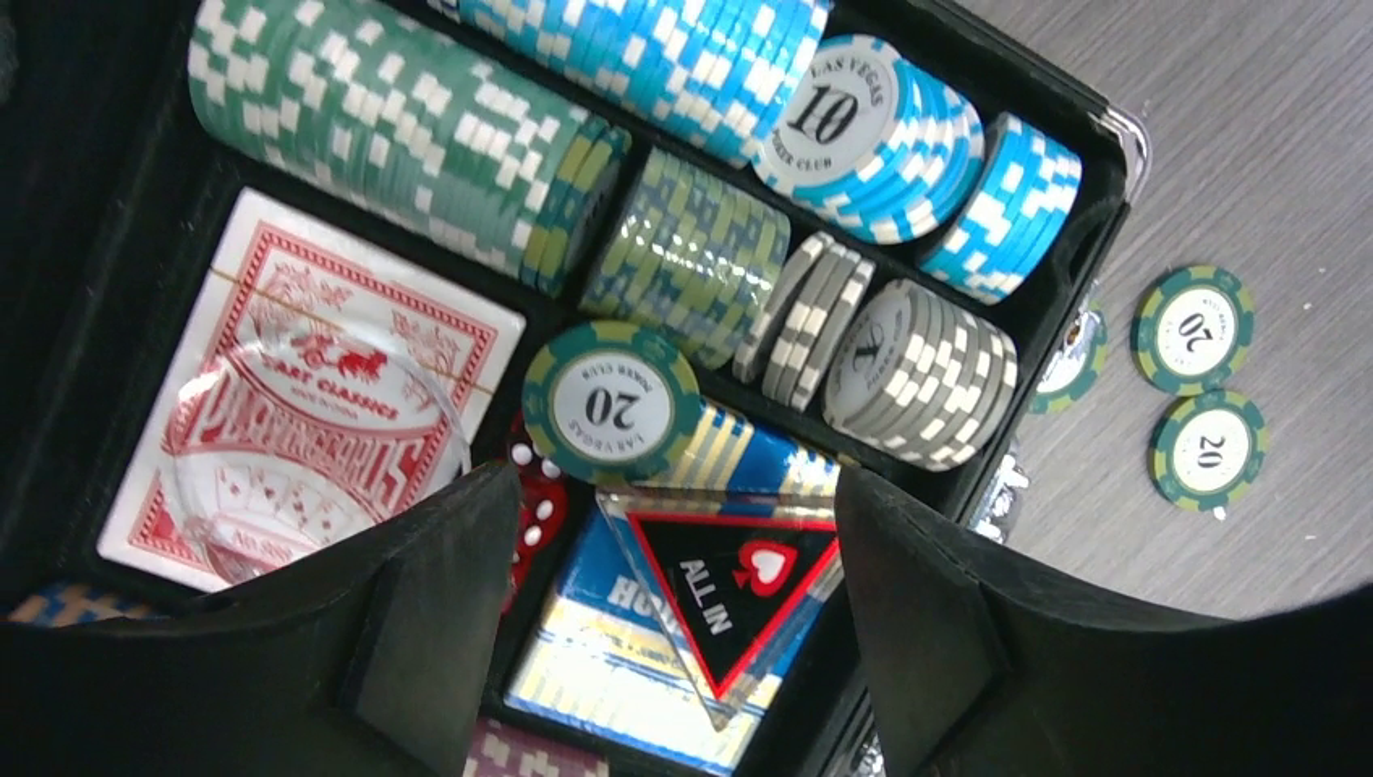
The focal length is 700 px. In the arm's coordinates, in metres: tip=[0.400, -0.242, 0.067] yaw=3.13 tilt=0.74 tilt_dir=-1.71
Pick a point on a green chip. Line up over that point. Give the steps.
Green chip: pixel (1208, 449)
Where the gripper would land: (665, 462)
Offset right in the picture ≈ 0.176 m
Offset up in the picture ≈ -0.009 m
Picture right, in the arm's axes = (cos(yaw), sin(yaw)) = (cos(3.13), sin(3.13)) = (-1.000, 0.012)
Picture up, in the arm's axes = (-sin(yaw), cos(yaw)) = (-0.012, -1.000)
Move = offset right × picture right + offset up × picture up = 0.176 × (-1.000, 0.012) + (-0.009) × (-0.012, -1.000) = (-0.176, 0.011) m
Goal = tip + move = (0.400, -0.242) + (-0.176, 0.011) = (0.224, -0.231) m
Distance to move = √((-0.176)² + 0.011²) = 0.176 m
Lined up to begin with (within 0.02 m)? 0.176 ≥ 0.02, so no
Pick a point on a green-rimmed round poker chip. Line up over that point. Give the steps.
Green-rimmed round poker chip: pixel (612, 395)
Where the gripper would land: (665, 462)
Offset right in the picture ≈ -0.012 m
Offset up in the picture ≈ 0.016 m
Picture right, in the arm's axes = (cos(yaw), sin(yaw)) = (cos(3.13), sin(3.13)) = (-1.000, 0.012)
Picture up, in the arm's axes = (-sin(yaw), cos(yaw)) = (-0.012, -1.000)
Move = offset right × picture right + offset up × picture up = -0.012 × (-1.000, 0.012) + 0.016 × (-0.012, -1.000) = (0.012, -0.016) m
Goal = tip + move = (0.400, -0.242) + (0.012, -0.016) = (0.412, -0.258) m
Distance to move = √(0.012² + (-0.016)²) = 0.02000 m
Lined up to begin with (within 0.02 m)? 0.02000 ≥ 0.02, so no
